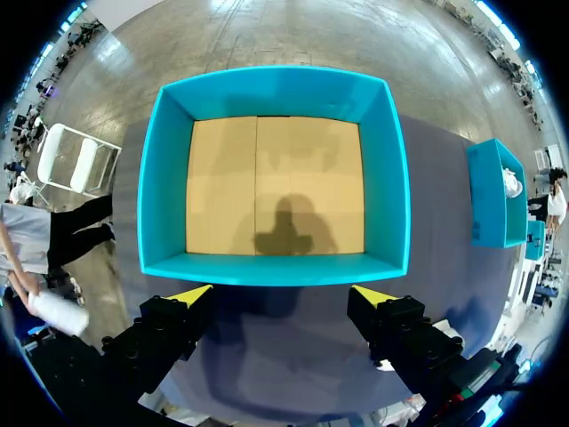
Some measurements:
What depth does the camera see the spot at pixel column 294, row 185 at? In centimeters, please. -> About 34.6 centimeters
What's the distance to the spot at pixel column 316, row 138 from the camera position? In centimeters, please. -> About 34.5 centimeters
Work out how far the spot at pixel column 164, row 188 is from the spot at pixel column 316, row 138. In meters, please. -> About 0.296 meters
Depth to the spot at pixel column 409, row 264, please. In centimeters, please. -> About 34.9 centimeters
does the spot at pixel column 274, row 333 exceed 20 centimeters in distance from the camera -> Yes
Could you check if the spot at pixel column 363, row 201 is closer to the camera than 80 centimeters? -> Yes
